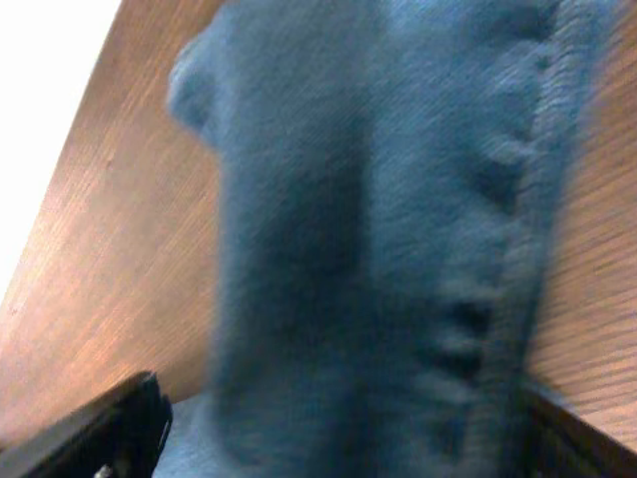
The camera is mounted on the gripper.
**Question:** Estimate the distance between the camera and pixel (520, 86).
**Answer:** It's about 0.106 m away.

**Question:** Estimate the distance between the camera and pixel (528, 230).
**Answer:** It's about 0.116 m away.

**Question:** Estimate the distance between the camera and pixel (272, 68).
**Answer:** It's about 0.137 m away.

